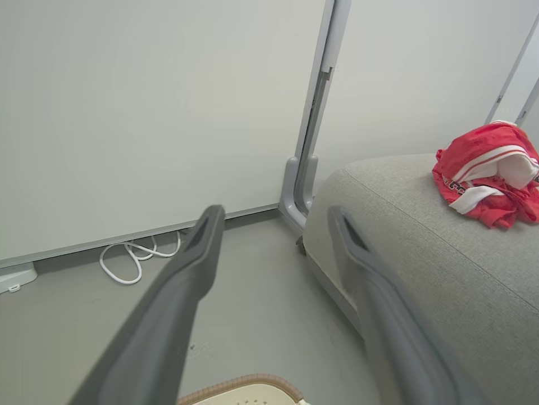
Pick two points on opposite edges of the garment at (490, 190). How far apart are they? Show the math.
Physical span ≈ 15.3 cm
Edges: (479, 127), (497, 225)
Apparent span = √((497 − 479)² + (225 − 127)²) = 100 px
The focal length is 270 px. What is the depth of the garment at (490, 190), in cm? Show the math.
Distance from the camera = focal length × physical span ÷ apparent span = 270 × 15.3 ÷ 100 = 41.3 cm
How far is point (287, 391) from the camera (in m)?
0.356
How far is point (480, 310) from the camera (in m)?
0.338
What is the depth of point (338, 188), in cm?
56.9
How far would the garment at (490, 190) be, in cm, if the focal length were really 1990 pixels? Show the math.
Distance from the camera = focal length × physical span ÷ apparent span = 1990 × 15.3 ÷ 100 = 304.5 cm
